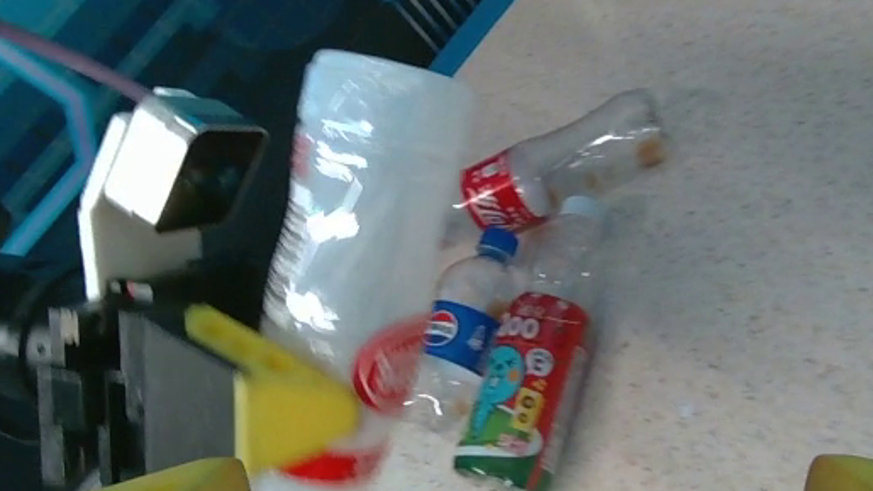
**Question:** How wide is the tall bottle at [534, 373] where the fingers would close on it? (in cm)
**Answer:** 6 centimeters

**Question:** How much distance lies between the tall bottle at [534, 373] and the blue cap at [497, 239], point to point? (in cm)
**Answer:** 13 centimeters

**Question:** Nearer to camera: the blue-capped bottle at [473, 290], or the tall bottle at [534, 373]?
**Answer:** the tall bottle

